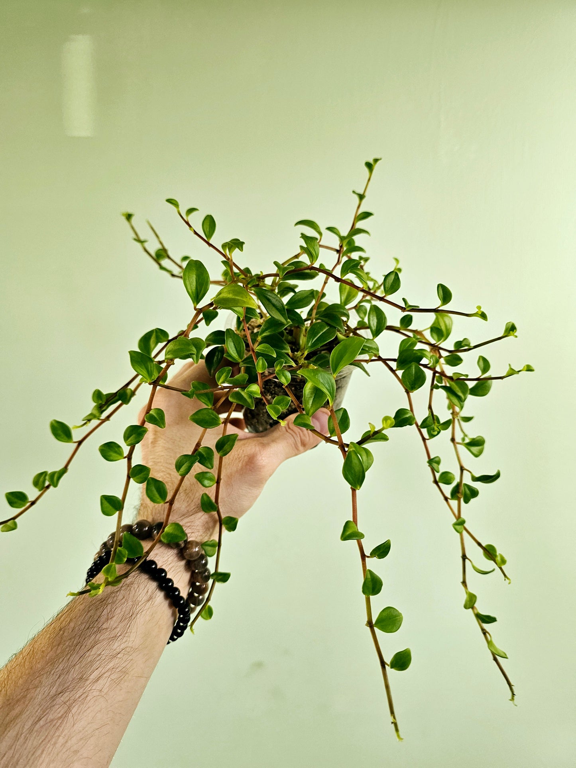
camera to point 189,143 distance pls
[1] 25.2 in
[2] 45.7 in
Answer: [1] 25.2 in
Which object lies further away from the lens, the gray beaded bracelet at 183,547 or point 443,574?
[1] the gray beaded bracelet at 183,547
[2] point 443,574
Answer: [2] point 443,574
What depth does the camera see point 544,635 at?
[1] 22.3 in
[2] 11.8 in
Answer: [1] 22.3 in
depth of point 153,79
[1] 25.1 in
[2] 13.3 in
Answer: [1] 25.1 in
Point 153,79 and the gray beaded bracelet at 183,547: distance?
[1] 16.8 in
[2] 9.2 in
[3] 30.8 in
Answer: [1] 16.8 in
